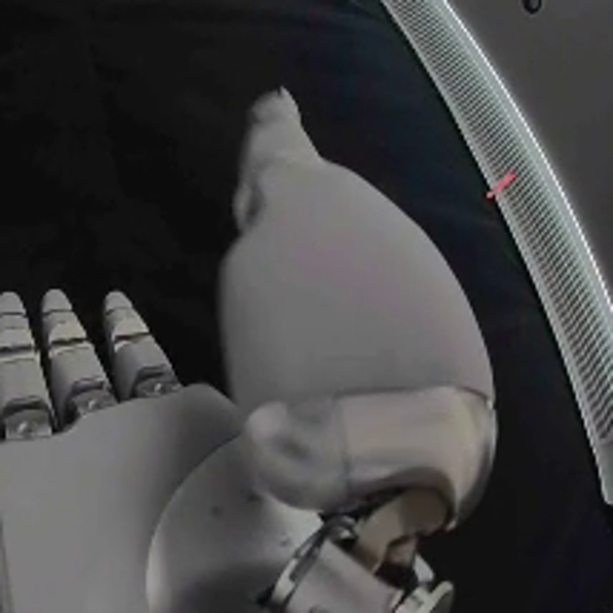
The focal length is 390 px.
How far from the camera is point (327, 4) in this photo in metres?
1.233

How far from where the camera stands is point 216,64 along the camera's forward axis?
0.881 metres

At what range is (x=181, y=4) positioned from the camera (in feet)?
2.961

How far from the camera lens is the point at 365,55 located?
1.204m

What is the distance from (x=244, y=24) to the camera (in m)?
0.990

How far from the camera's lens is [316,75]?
41.31 inches

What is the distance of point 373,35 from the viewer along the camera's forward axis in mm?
1288
